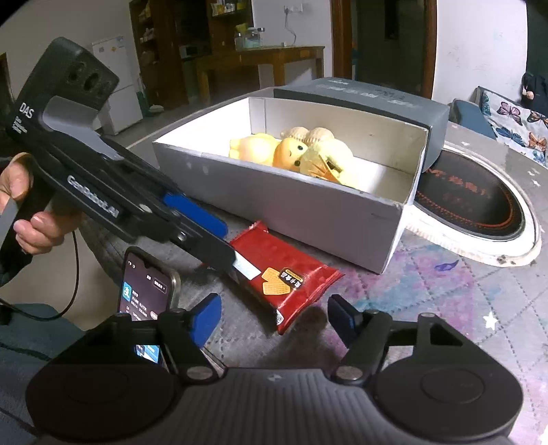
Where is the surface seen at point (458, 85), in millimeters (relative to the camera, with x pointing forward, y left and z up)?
(1322, -1437, 1177)

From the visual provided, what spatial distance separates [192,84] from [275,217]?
433.9 cm

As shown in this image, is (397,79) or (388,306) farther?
(397,79)

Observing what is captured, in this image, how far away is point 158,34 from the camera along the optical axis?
2.508 m

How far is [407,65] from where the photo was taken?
2655 millimetres

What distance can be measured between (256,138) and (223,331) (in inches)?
7.73

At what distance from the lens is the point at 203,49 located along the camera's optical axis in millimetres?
3345

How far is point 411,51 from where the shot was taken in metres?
2.498

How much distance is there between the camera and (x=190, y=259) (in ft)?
0.734

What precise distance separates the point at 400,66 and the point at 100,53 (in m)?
4.125

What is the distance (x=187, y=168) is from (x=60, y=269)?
156.0 cm

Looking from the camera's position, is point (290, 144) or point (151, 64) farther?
point (151, 64)

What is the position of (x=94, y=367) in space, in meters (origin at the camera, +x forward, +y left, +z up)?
(0.050, 0.049, -0.036)

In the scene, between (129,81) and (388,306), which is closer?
(388,306)

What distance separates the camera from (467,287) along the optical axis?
0.570ft

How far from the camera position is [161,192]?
18.9 centimetres

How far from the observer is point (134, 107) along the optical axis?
9.497ft

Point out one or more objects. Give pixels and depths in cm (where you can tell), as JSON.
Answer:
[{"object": "phone", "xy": [147, 287]}, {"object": "box", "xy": [308, 208], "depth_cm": 19.1}, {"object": "round black hob", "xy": [469, 202], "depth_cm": 26.0}]
